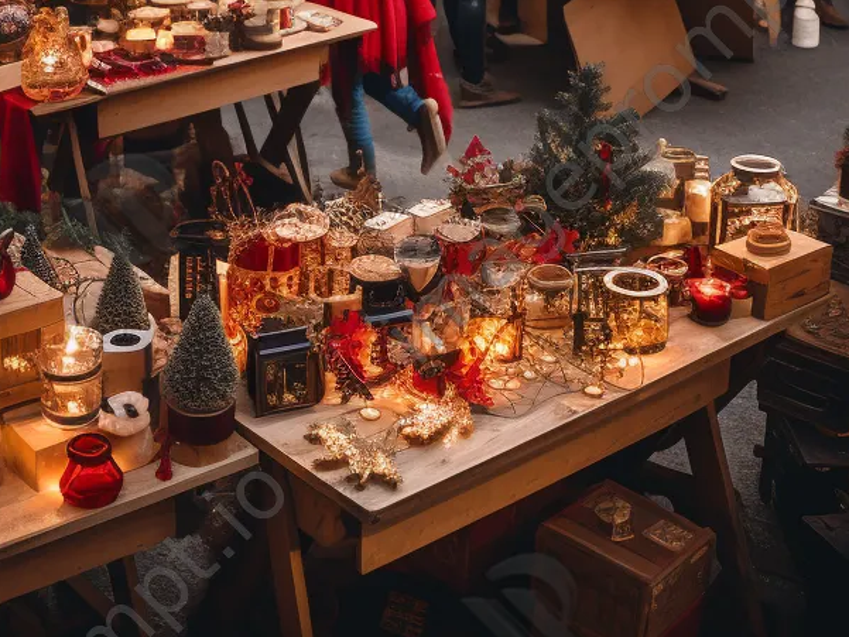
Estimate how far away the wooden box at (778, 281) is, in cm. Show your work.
Opposite edges: (711, 261), (831, 261)
Actual size ≈ 27.0 cm
Size in the image = 831 − 711 = 120 px
Focal length ≈ 1390 px
Distance from the camera = focal length × actual size / size in the image = 1390 × 27.0 / 120 = 312.8 cm
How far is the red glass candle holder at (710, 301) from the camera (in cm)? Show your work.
Opposite edges: (710, 276), (710, 326)
Actual size ≈ 11.0 cm
Size in the image = 326 − 276 = 50 px
Distance from the camera = focal length × actual size / size in the image = 1390 × 11.0 / 50 = 305.8 cm
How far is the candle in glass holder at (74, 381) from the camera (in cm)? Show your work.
Opposite edges: (70, 325), (70, 425)
Actual size ≈ 18.0 cm
Size in the image = 425 − 325 = 100 px
Distance from the camera = focal length × actual size / size in the image = 1390 × 18.0 / 100 = 250.2 cm
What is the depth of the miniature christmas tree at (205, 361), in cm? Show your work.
Opposite edges: (206, 293), (196, 414)
Actual size ≈ 22.0 cm
Size in the image = √((206 − 196)² + (414 − 293)²) = 121 px
Distance from the camera = focal length × actual size / size in the image = 1390 × 22.0 / 121 = 252.7 cm
